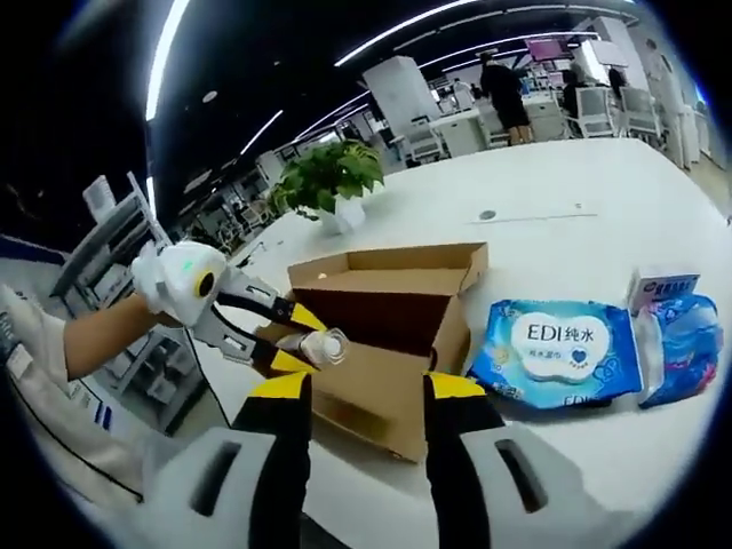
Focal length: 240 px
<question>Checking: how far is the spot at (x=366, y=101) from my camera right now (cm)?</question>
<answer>479.7 cm</answer>
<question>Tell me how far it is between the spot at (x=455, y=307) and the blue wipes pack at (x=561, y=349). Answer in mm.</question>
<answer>117 mm</answer>
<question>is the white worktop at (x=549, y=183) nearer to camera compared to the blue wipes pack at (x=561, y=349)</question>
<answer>no</answer>
